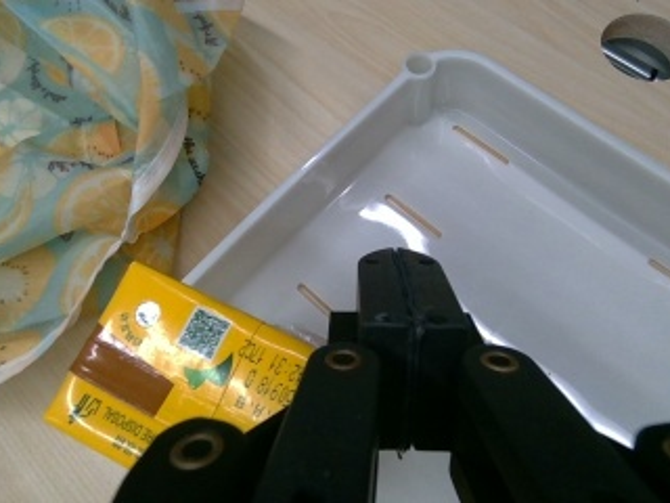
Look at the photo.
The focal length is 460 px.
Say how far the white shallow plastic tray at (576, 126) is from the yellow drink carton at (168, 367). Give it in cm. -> 19.0 centimeters
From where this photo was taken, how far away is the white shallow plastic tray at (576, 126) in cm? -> 19.7 centimeters
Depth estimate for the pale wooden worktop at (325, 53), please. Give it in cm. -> 26.9 centimeters
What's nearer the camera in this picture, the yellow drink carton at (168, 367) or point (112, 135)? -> The yellow drink carton at (168, 367)
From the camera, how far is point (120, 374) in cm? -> 10.4 centimeters
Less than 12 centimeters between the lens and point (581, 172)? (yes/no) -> No
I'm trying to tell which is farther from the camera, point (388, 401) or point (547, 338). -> Point (547, 338)
